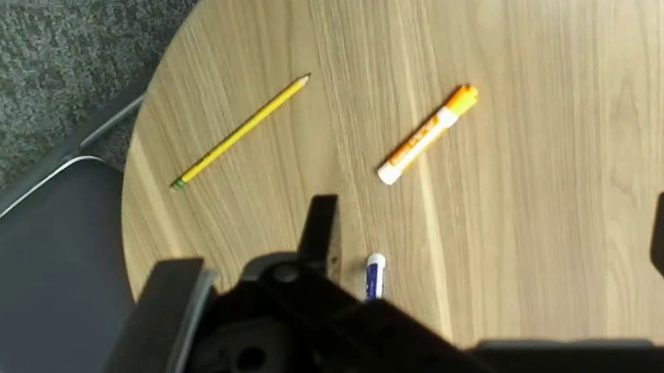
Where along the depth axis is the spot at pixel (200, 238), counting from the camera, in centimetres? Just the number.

61.6

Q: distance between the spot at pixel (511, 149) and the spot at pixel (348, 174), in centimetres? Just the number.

15.6

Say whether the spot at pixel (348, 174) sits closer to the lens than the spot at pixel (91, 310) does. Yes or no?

yes

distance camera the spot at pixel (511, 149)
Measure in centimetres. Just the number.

52.3

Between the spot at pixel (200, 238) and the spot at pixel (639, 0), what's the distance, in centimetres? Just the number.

46.8

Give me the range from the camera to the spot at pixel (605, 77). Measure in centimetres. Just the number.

47.8

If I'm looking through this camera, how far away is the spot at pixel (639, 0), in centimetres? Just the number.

44.3

